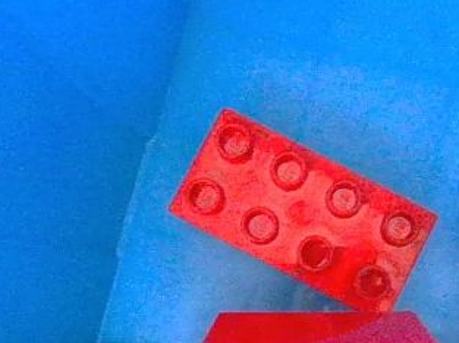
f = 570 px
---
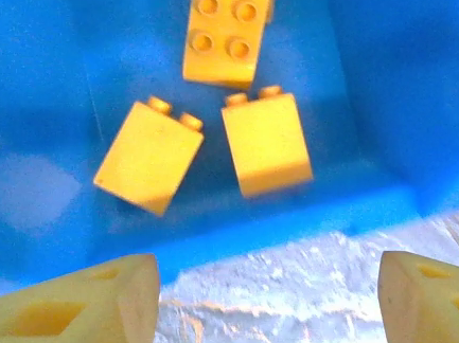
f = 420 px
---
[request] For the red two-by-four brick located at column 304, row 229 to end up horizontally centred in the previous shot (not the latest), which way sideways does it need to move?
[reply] left
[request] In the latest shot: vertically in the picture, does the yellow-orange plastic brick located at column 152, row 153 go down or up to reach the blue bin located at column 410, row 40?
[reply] up
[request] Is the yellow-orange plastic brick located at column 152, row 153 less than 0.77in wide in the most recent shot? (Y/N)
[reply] N
